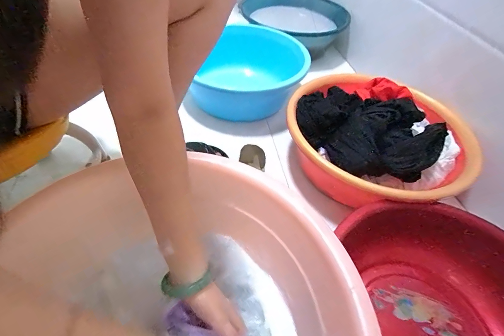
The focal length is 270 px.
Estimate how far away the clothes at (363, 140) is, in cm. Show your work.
Edge pixels: (296, 119), (444, 144)
Real span ≈ 31.4 cm
Apparent span = sqrt((444 - 296)^2 + (144 - 119)^2) = 150 px
Distance = focal length * real span / apparent span = 270 * 31.4 / 150 = 56.5 cm
